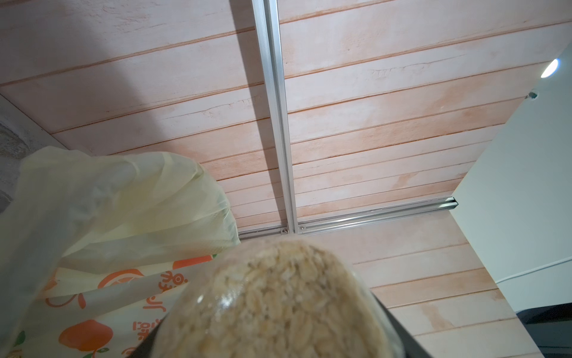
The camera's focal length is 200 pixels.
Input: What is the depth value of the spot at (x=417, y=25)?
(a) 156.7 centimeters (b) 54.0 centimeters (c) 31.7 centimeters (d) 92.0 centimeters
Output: (c)
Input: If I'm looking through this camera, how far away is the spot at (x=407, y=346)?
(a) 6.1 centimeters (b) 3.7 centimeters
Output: (a)
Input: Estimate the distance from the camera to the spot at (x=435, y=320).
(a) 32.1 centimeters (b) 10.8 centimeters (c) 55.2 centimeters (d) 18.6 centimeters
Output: (c)
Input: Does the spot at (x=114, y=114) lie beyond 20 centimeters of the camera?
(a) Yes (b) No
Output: (a)
